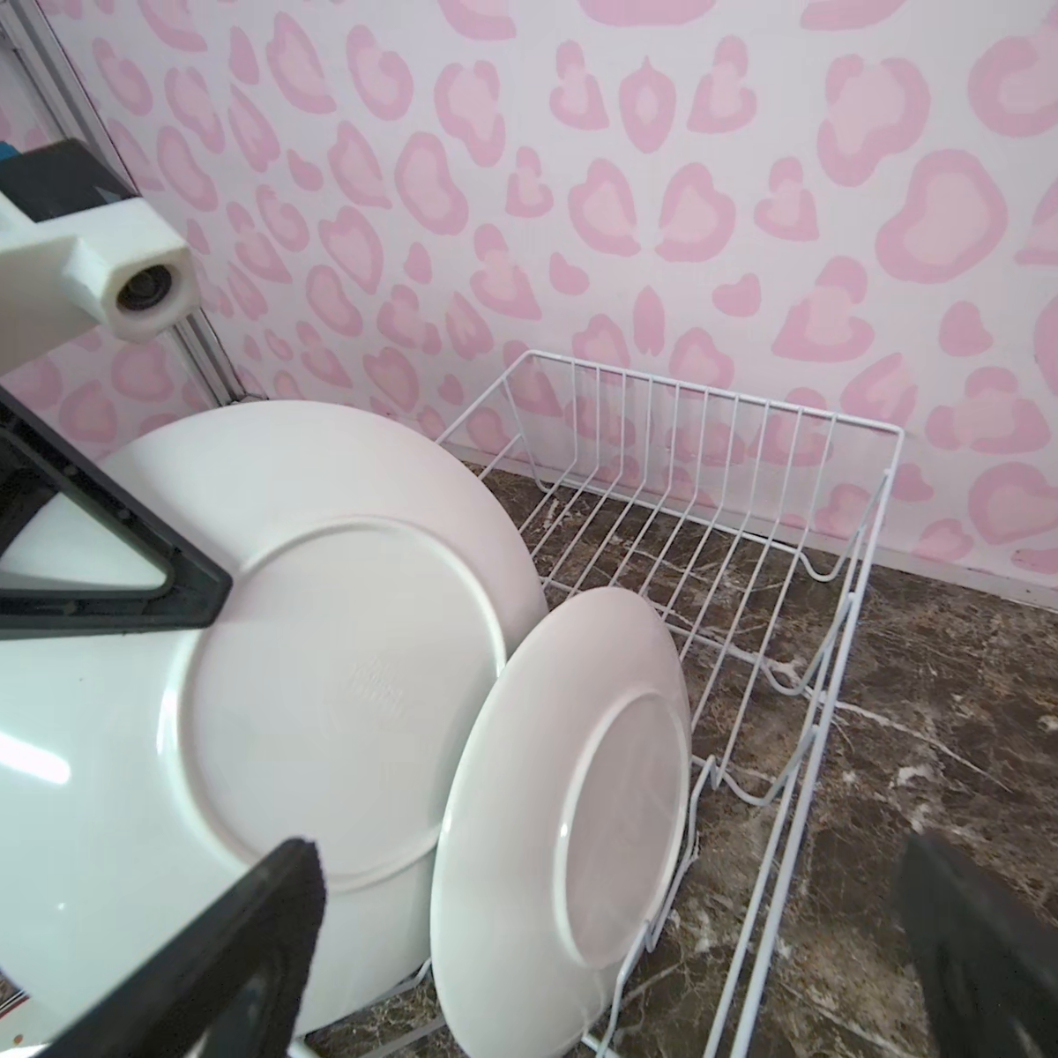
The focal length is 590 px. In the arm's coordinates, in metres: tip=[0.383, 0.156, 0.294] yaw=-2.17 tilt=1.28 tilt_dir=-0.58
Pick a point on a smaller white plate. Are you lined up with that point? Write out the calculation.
Smaller white plate: at (562, 806)
Where the gripper would land, going straight down: below the picture
Offset right in the picture ~ -0.027 m
Offset up in the picture ~ 0.061 m
Picture right, in the arm's axes = (cos(yaw), sin(yaw)) = (cos(-2.17), sin(-2.17)) = (-0.564, -0.826)
Picture up, in the arm's axes = (-sin(yaw), cos(yaw)) = (0.826, -0.564)
Move = offset right * picture right + offset up * picture up = -0.027 * (-0.564, -0.826) + 0.061 * (0.826, -0.564) = (0.066, -0.012) m
Goal = tip + move = (0.383, 0.156) + (0.066, -0.012) = (0.449, 0.144) m
Length of the move = sqrt(0.066**2 + (-0.012)**2) = 0.067 m
Lined up (within 0.02 m)? 0.067 >= 0.02, so no
